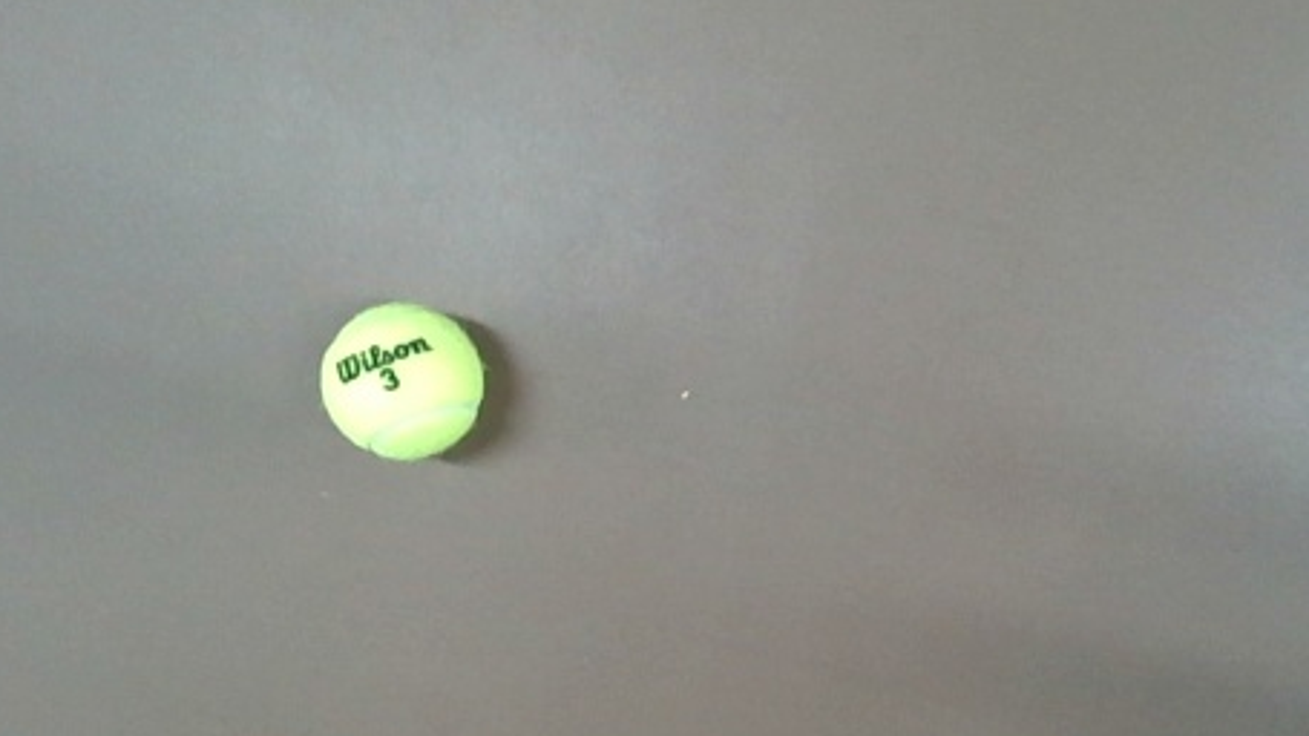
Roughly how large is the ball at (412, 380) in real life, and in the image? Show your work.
Actual span ~ 6.7 cm
Opposite edges: (323, 380), (484, 380)
Span in pixels = 484 - 323 = 161 px
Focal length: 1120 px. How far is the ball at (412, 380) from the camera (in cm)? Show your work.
Distance = focal length * actual span / span in pixels = 1120 * 6.7 / 161 = 46.6 cm
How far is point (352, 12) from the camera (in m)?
0.515
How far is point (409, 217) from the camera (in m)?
0.524
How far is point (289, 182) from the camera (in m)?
0.526
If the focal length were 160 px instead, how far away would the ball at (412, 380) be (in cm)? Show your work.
Distance = focal length * actual span / span in pixels = 160 * 6.7 / 161 = 6.7 cm
